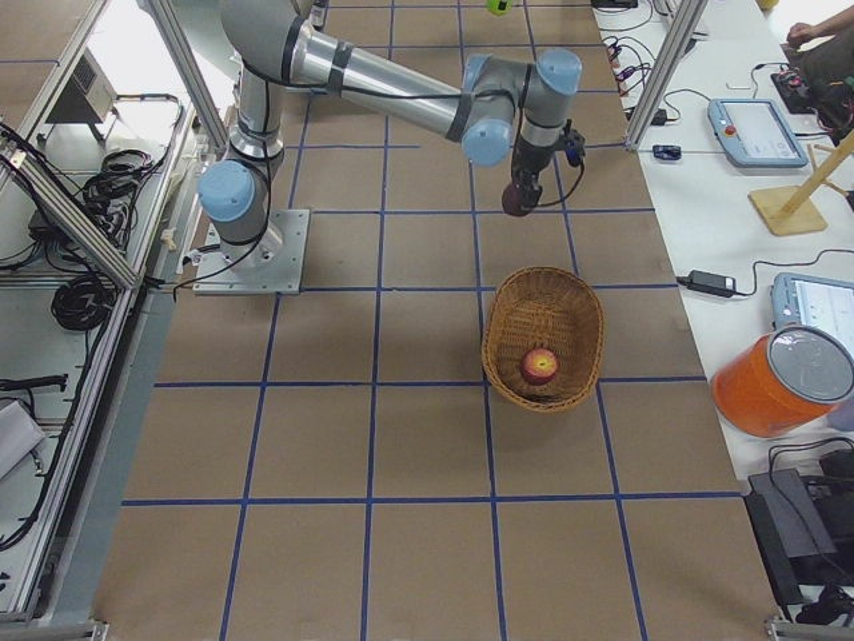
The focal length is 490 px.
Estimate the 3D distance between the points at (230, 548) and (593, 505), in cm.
68.2
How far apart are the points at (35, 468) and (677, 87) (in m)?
2.49
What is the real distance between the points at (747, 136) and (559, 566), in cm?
139.8
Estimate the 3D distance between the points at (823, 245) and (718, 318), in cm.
42.2
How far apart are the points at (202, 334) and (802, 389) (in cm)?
123.0
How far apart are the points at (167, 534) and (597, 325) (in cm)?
94.3
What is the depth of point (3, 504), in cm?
156.6
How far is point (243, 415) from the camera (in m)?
1.03
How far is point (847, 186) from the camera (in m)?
1.44
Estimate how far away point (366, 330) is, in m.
1.13
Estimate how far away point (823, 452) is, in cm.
105.1
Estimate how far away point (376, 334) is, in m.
1.12
